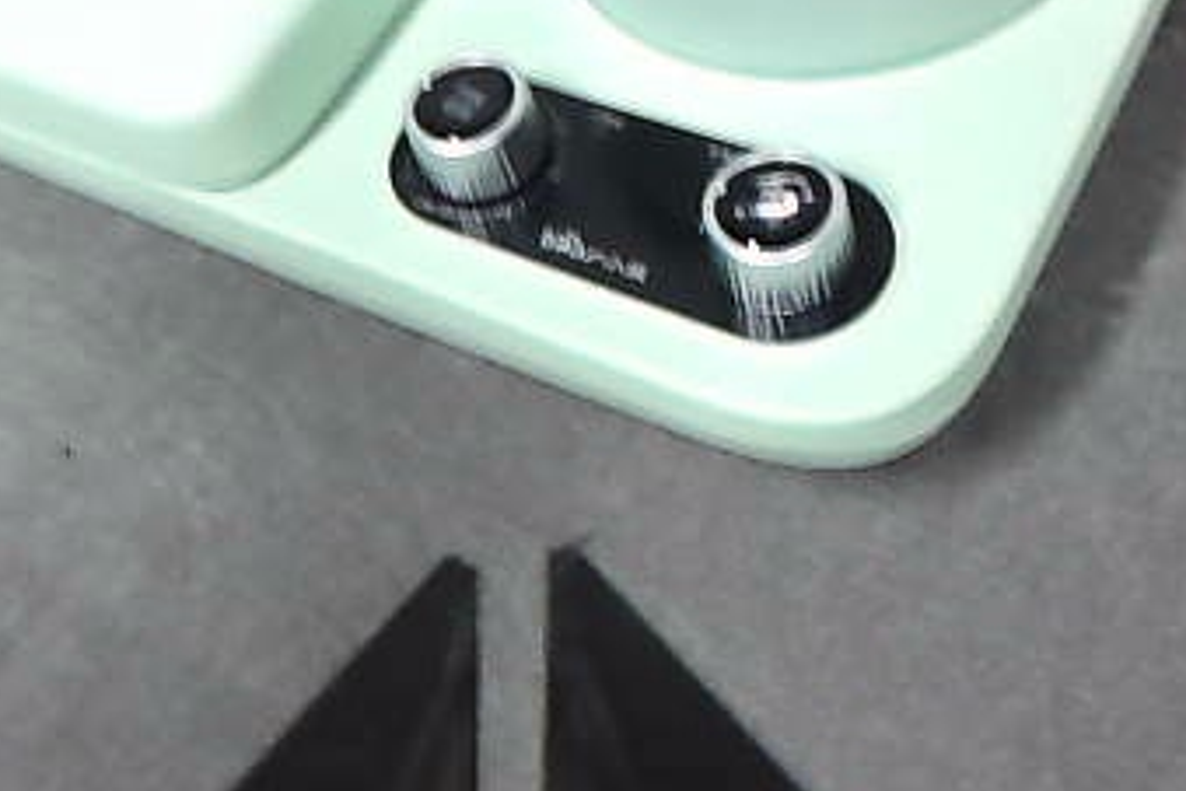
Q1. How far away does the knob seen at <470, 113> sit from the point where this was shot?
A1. approximately 0.387 meters

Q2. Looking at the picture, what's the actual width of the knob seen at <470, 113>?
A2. approximately 0.032 meters

